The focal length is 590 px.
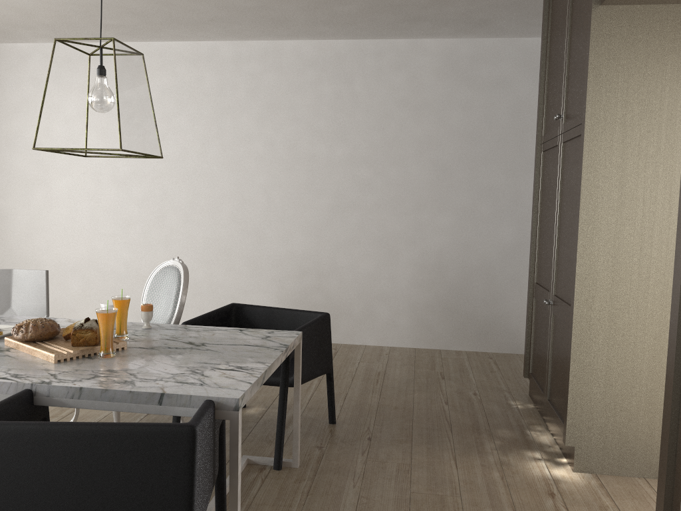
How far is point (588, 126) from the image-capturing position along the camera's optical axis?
2.40 meters

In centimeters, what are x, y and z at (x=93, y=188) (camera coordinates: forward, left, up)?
(491, 206, 56)

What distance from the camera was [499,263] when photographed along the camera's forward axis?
4511mm

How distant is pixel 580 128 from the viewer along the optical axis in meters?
2.54

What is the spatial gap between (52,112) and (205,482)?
4.35 m

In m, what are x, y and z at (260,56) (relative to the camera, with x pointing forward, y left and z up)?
(4.63, 0.63, 1.56)

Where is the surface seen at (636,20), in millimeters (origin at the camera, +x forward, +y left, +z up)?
(2343, -1177, 934)

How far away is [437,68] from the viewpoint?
445 cm

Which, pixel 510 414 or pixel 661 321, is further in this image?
pixel 510 414

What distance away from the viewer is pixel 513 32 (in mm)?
4239

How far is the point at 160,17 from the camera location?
4.10 metres

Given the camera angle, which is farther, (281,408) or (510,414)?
(510,414)

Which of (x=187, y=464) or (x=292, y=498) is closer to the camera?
(x=187, y=464)

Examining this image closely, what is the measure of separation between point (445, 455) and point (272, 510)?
89cm

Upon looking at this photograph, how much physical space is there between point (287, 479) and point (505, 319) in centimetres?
265

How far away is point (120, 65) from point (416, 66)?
117 inches

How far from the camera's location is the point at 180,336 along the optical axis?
7.63 feet

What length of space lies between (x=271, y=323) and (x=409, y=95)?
2361 millimetres

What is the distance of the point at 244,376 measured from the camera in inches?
71.2

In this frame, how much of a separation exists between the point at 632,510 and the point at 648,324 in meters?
0.73

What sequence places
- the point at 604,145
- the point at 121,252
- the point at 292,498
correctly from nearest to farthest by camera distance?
the point at 292,498 < the point at 604,145 < the point at 121,252

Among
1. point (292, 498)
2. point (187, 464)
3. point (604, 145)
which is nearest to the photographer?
point (187, 464)

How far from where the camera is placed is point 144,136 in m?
2.03
